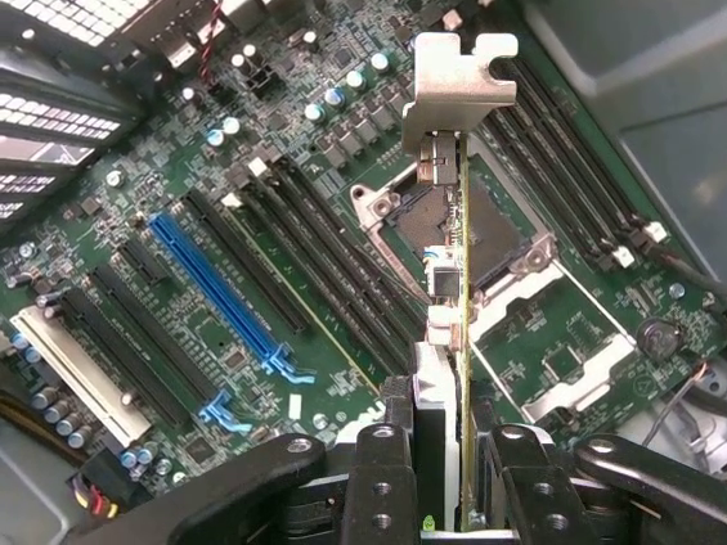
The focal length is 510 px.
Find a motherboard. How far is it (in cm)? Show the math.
Position in the image: (227, 287)
Edge pixels: (77, 448), (580, 103)
Size in the image = √((580 − 77)² + (448 − 103)²) = 610 px
Real size ≈ 32.1 cm
Distance = focal length × real size ÷ size in the image = 510 × 32.1 ÷ 610 = 26.8 cm
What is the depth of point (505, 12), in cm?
25.5
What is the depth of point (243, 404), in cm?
27.0
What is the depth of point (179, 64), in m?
0.237
